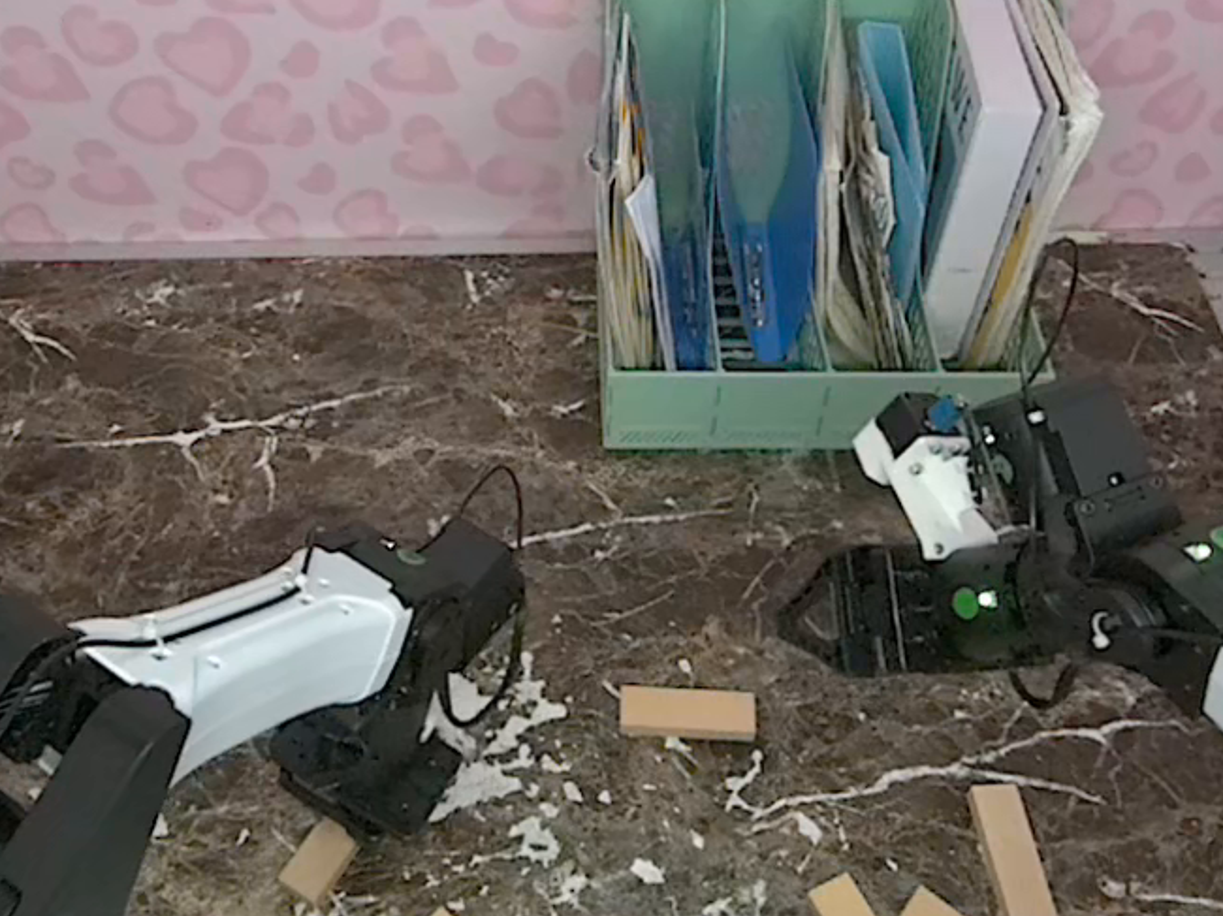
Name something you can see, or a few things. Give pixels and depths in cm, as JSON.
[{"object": "wooden block right upright", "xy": [1015, 858], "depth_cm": 88.4}, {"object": "clear sleeve printed paper", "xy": [642, 0], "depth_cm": 106.6}, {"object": "white thick binder", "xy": [984, 279], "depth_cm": 106.3}, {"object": "blue plastic folders", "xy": [751, 269], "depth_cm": 118.5}]
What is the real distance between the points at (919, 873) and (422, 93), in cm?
69.0
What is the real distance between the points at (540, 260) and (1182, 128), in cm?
55.2
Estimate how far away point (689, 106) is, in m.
1.00
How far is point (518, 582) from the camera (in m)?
0.81
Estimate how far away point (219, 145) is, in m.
1.19
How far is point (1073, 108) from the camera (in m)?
0.95
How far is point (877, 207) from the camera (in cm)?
97.4
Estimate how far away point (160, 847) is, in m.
0.90
